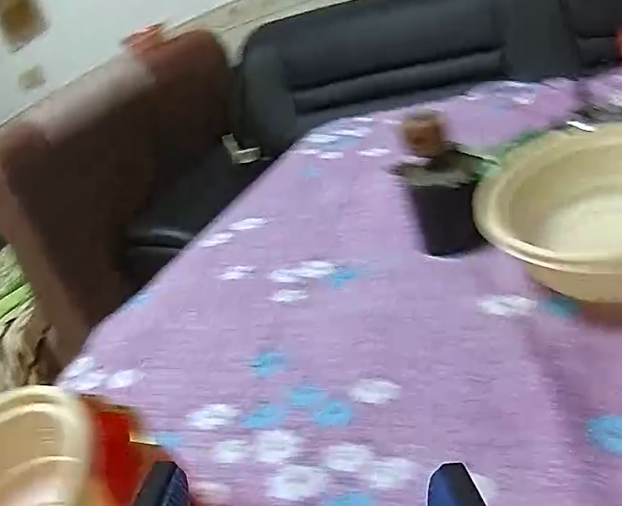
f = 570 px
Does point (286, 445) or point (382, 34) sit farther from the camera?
point (382, 34)
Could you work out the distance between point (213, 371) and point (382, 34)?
1.31m
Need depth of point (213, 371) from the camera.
0.36m
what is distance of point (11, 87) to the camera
2.42m
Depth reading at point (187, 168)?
1.67m
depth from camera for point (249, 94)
1.67m
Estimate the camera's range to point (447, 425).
0.25m
